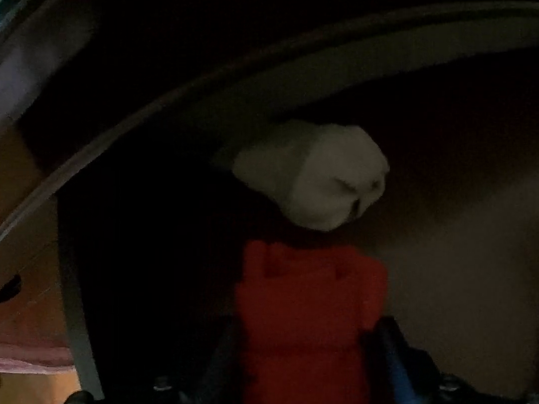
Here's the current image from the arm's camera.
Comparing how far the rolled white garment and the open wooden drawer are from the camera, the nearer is the rolled white garment.
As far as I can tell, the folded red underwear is 11.2 centimeters from the camera.
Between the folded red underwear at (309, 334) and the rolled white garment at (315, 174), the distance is 6.7 centimeters.
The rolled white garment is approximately 5.9 centimeters in width.
